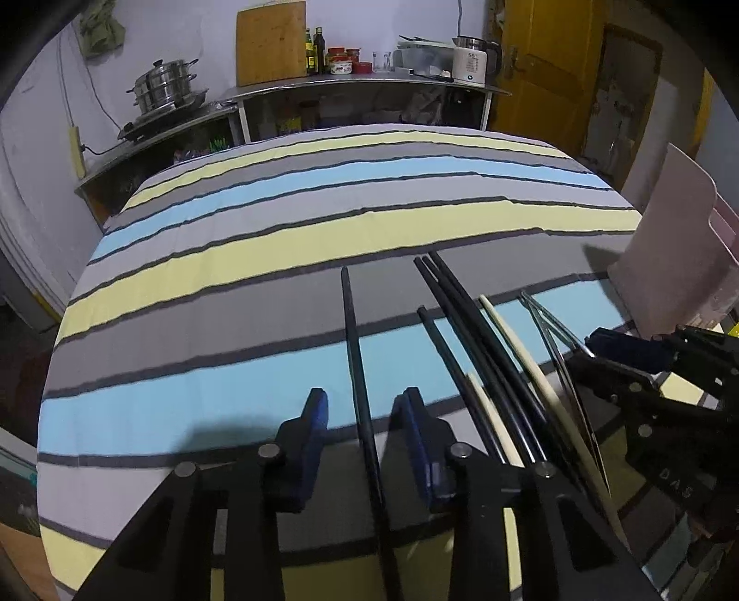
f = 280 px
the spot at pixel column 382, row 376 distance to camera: 13.4 cm.
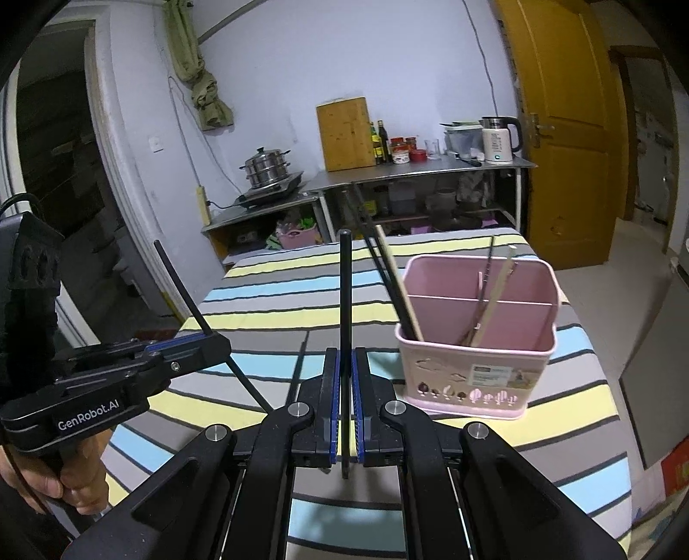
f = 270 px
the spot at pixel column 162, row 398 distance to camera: 35.0 cm.
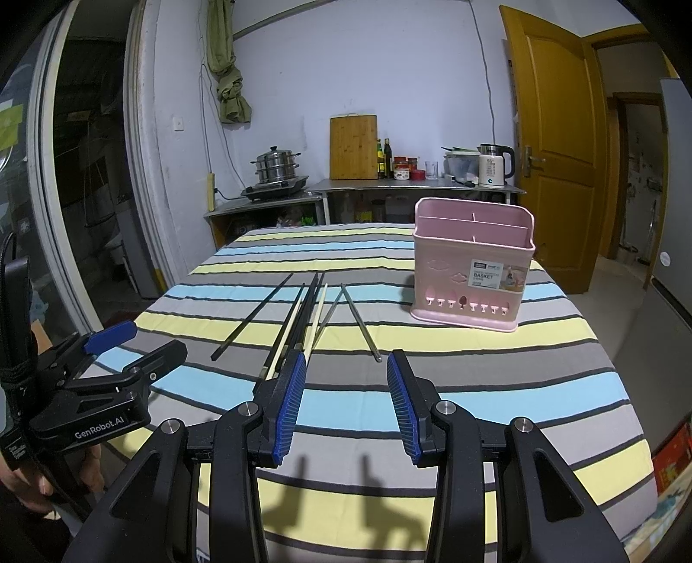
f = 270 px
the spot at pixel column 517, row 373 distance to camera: 22.6 cm.
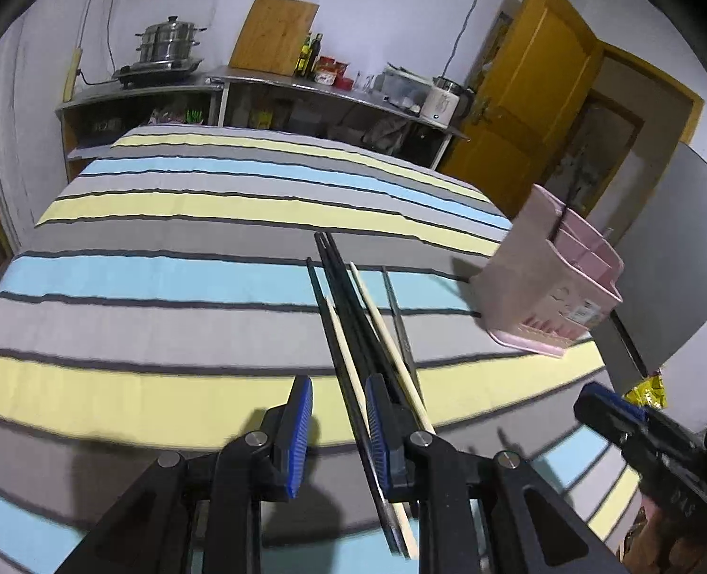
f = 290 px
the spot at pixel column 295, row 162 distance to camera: 39.2 cm.
